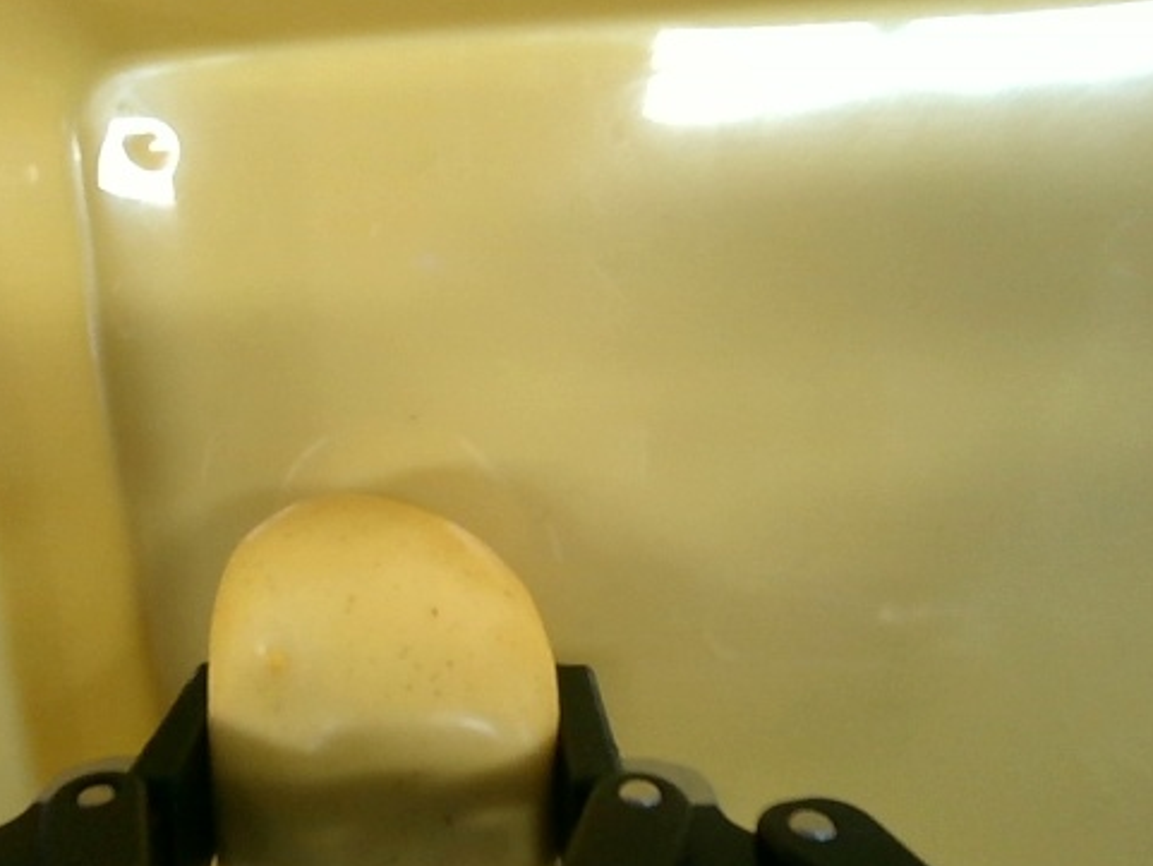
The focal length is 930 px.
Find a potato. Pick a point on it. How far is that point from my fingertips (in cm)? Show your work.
Where the fingertips would meet: pixel (394, 752), depth: about 16.4 cm
Potato: pixel (375, 701), depth: about 13.8 cm
Forward = object depth - fingertip depth = 13.8 - 16.4 = -2.6 cm
Right of the fingertips: about -0.1 cm
Down from the fingertips: about -1.8 cm
Total distance = sqrt(forward^2 + right^2 + down^2) = sqrt((-2.6)^2 + (-0.1)^2 + (-1.8)^2) = 3.2 cm
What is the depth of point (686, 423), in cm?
16.7
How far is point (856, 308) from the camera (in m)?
0.161
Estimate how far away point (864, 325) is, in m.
0.162
